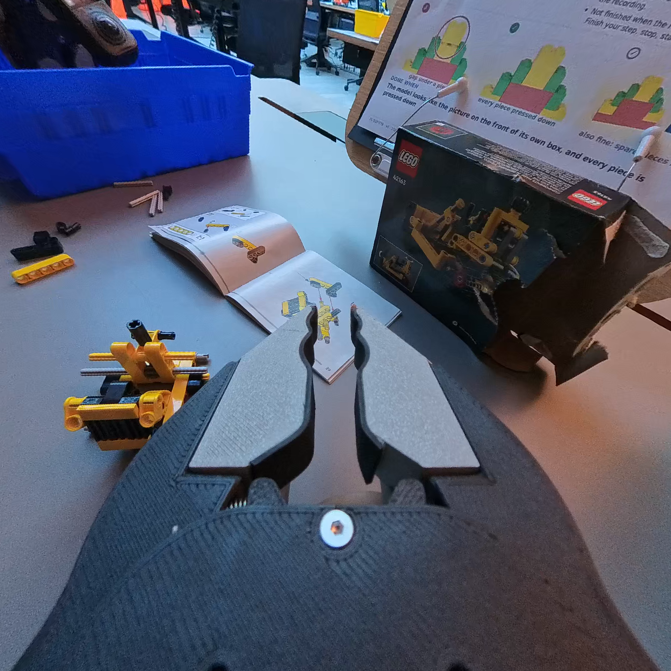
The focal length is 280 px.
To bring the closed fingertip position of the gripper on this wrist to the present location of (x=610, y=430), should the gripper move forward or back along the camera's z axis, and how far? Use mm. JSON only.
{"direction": "forward", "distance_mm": 53}

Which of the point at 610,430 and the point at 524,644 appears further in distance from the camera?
the point at 610,430

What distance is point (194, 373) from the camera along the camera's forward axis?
17.9 cm

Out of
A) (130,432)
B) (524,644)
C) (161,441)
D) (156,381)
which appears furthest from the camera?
(156,381)

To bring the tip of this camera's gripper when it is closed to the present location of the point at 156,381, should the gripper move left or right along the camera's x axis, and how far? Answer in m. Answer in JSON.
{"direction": "left", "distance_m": 0.114}

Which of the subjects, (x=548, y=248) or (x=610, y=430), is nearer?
(x=548, y=248)

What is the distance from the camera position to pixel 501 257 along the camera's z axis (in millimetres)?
185

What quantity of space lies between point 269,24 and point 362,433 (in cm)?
180.8

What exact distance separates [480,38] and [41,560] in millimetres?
448

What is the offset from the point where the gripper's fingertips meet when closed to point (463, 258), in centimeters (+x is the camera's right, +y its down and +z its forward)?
(9.5, -4.2, 5.4)

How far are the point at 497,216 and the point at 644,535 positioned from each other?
0.207 m

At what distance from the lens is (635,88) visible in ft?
0.633

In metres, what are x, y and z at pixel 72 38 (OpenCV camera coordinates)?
(-0.260, -0.294, 0.279)

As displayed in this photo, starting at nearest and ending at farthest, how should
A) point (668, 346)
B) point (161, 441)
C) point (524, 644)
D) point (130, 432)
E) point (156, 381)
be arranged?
point (524, 644), point (161, 441), point (130, 432), point (156, 381), point (668, 346)

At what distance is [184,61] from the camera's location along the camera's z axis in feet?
1.389

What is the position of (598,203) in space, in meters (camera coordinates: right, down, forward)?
(0.137, -0.069, 0.146)

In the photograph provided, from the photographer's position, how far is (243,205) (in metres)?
0.338

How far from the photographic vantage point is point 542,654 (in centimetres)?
3.8

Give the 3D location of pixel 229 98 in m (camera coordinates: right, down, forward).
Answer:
(-0.134, -0.300, 0.356)

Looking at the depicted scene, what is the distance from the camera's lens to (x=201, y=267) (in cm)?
23.7

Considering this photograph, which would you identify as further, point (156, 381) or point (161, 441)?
point (156, 381)

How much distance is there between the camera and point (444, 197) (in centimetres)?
19.7

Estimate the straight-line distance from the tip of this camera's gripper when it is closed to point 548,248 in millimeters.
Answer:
123

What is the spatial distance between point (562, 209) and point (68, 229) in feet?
1.265

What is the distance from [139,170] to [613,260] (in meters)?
0.459

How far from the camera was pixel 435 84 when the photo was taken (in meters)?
0.262

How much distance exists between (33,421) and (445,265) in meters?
0.287
